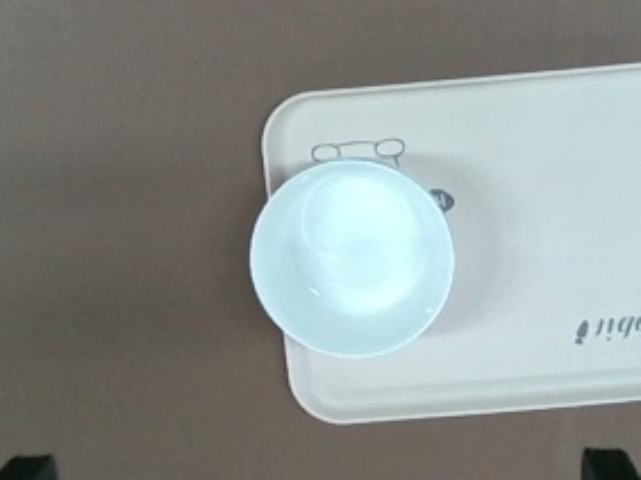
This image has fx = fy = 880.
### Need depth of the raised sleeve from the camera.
not in view

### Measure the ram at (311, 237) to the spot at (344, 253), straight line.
not in the image

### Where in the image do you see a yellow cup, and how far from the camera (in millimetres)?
not in the image

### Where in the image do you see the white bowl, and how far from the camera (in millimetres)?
(351, 258), 559 mm

